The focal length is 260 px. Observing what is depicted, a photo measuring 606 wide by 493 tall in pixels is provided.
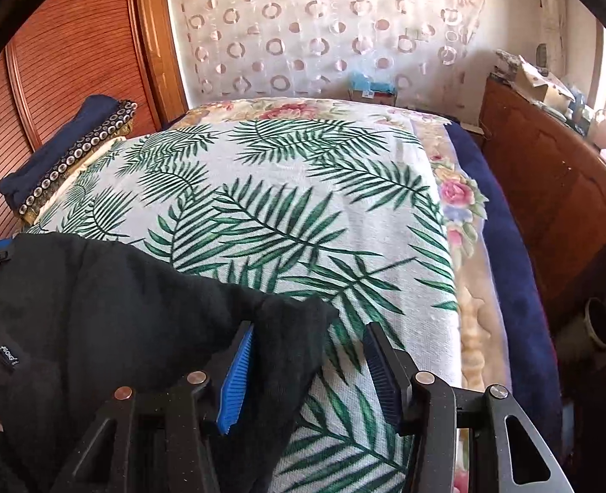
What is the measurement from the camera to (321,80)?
1660 millimetres

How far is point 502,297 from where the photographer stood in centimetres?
45.3

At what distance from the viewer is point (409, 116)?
1071 mm

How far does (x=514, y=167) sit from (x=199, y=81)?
2.412 m

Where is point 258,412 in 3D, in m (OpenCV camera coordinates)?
(-0.020, 0.071, 0.098)

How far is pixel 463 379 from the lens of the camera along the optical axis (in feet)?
1.183

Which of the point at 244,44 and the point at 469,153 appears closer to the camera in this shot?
the point at 469,153

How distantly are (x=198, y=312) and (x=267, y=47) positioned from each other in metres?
2.066

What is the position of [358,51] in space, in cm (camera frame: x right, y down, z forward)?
(36.1, -135.5, 144.4)

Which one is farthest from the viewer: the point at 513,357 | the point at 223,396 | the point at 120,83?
the point at 120,83

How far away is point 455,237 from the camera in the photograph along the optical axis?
0.579 meters

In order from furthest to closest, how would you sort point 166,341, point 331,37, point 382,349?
point 331,37
point 166,341
point 382,349

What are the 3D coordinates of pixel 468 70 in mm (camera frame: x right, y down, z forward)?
(1127, -1260, 1274)

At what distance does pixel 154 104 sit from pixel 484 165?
1.536 meters

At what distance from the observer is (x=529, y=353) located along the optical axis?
35.4 cm

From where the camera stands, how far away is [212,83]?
1835mm

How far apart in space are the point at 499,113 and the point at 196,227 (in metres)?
1.911

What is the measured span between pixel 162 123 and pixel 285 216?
4.546 feet

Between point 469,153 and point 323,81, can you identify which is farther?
point 323,81

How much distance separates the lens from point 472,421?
0.058m

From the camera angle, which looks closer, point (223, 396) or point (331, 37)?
point (223, 396)

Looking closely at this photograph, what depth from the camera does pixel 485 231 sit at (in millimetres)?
587

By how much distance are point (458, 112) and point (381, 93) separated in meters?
0.636
